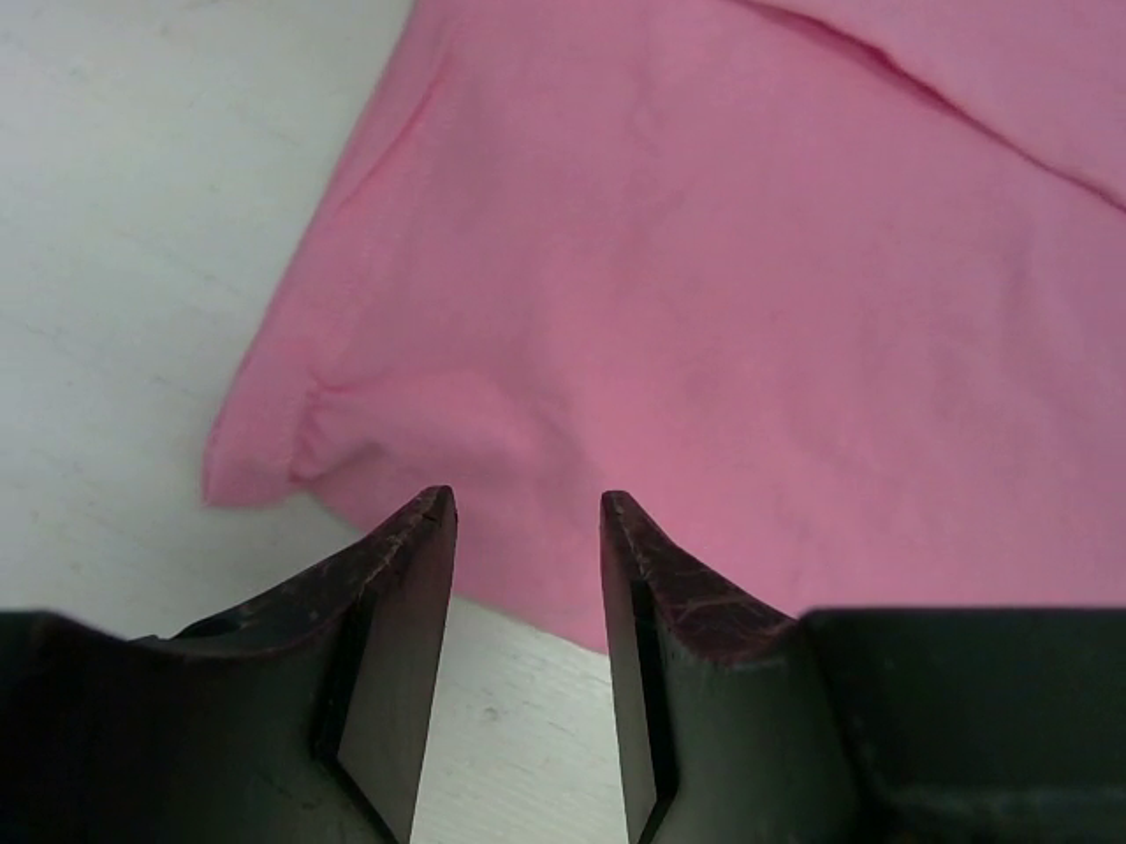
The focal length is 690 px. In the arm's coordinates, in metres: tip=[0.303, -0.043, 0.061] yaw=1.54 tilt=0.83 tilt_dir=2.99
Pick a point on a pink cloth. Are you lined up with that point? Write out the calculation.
Pink cloth: pixel (764, 268)
Spot straight below the gripper: (509, 475)
Error right in the image ≈ 0.074 m
Error up in the image ≈ 0.060 m
Image right, in the arm's axes = (cos(yaw), sin(yaw)) = (cos(1.54), sin(1.54)) = (0.031, 1.000)
Image up, in the arm's axes = (-sin(yaw), cos(yaw)) = (-1.000, 0.031)
Move = error right * image right + error up * image up = 0.074 * (0.031, 1.000) + 0.060 * (-1.000, 0.031) = (-0.058, 0.076) m
Goal = tip + move = (0.303, -0.043) + (-0.058, 0.076) = (0.245, 0.033) m
Length of the move = sqrt((-0.058)^2 + 0.076^2) = 0.096 m
Lined up (within 0.02 m)? 0.096 >= 0.02, so no
